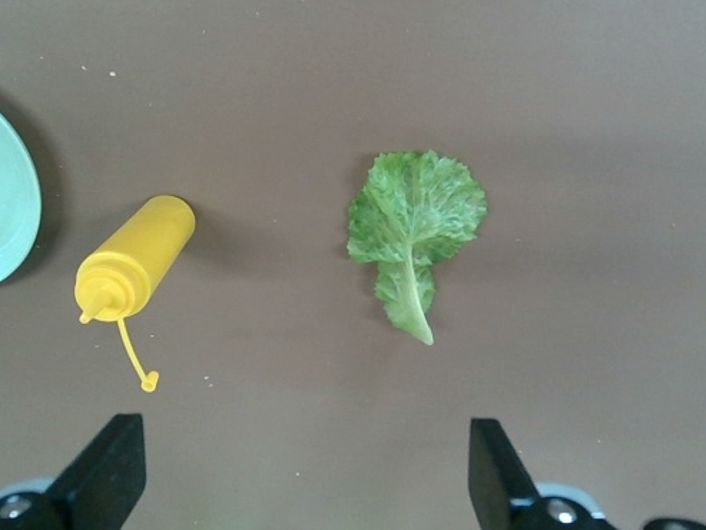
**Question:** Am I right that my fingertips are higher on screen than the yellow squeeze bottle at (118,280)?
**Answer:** No.

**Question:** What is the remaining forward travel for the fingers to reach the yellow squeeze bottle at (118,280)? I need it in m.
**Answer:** Depth-wise, along the approach, the yellow squeeze bottle at (118,280) lies in front of the fingers by 0.179 m.

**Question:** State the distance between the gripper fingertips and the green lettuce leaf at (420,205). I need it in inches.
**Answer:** The separation between the fingertips and the green lettuce leaf at (420,205) measures 12.8 in.

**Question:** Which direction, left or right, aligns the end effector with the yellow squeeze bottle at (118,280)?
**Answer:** Measured against the claw, the yellow squeeze bottle at (118,280) lies left.

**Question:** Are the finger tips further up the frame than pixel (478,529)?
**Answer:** Yes.

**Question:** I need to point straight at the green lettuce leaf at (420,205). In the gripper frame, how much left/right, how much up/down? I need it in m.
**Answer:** The alignment correction needed for the green lettuce leaf at (420,205) in the gripper frame is 0.075 m to the right and 0.043 m up.

